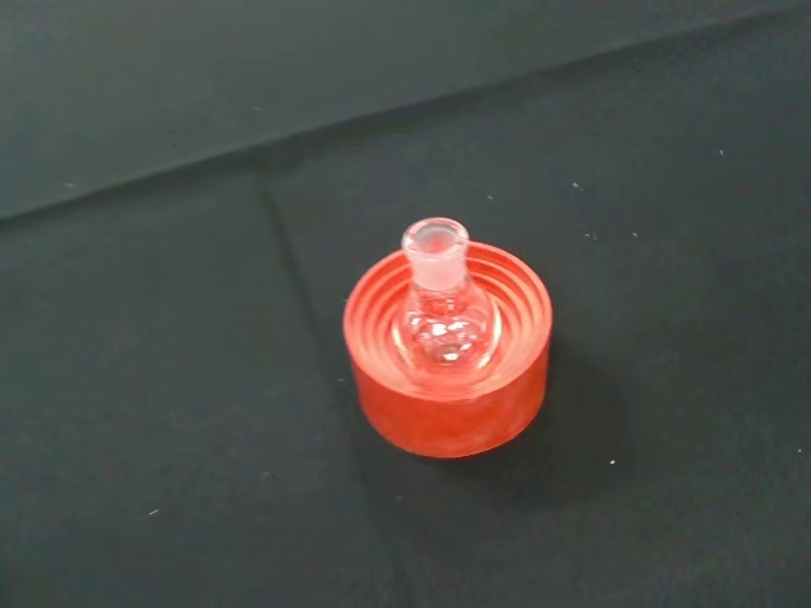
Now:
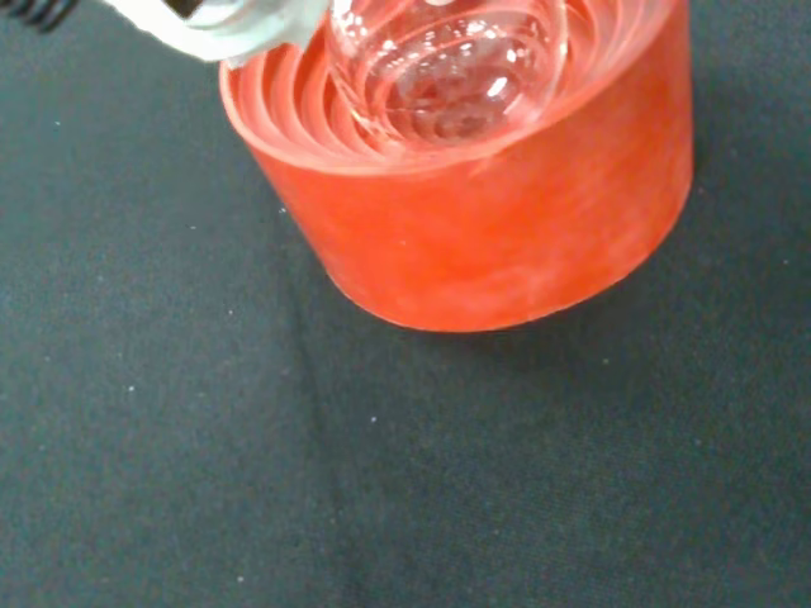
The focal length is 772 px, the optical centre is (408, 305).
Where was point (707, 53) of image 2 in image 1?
[554, 324]
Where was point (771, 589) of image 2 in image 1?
[565, 574]
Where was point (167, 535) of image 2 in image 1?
[299, 549]
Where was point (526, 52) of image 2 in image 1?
[481, 337]
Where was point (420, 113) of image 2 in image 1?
[432, 358]
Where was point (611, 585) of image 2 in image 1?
[506, 572]
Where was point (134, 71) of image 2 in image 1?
[226, 268]
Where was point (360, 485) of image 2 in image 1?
[395, 528]
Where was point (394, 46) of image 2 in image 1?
[426, 330]
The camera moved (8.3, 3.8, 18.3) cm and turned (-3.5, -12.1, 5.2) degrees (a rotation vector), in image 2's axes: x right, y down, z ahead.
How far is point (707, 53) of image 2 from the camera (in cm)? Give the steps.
Match in image 1: (554, 324)
Lens distortion: small
Corrected for the turn = (554, 324) rotated by (3.5, 12.1, -5.2) degrees = (732, 254)
Shift in y = 254 − 53 = 201 px
Pixels from centre = 254 − 305 = -51 px
Depth = (focal length × move down − pixels from centre × move ahead) / shift = (772 × 3.8 − (-51) × 18.3) / 201 = (2933.6 − (-933.3)) / 201 = 3866.9 / 201 = 19.2 cm
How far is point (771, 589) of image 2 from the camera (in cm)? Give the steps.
Match in image 1: (565, 574)
Lens distortion: small
Corrected for the turn = (565, 574) rotated by (3.5, 12.1, -5.2) degrees = (764, 516)
Shift in y = 516 − 589 = -73 px
Pixels from centre = 516 − 305 = 211 px
Depth = (focal length × move down − pixels from centre × move ahead) / shift = (772 × 3.8 − 211 × 18.3) / (-73) = (2933.6 − 3861.3) / (-73) = -927.7 / (-73) = 12.7 cm
